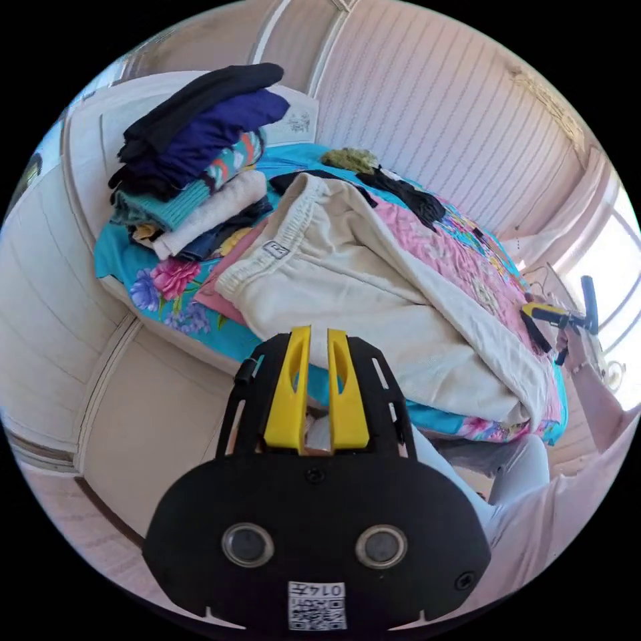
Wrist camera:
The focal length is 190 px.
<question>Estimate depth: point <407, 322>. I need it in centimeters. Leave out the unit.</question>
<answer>42.3</answer>
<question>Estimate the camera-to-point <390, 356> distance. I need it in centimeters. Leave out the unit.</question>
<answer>37.9</answer>
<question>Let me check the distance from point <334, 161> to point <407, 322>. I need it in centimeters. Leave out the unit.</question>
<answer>143.0</answer>
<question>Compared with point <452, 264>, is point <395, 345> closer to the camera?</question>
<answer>yes</answer>
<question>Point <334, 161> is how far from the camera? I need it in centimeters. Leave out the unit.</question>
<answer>110.2</answer>
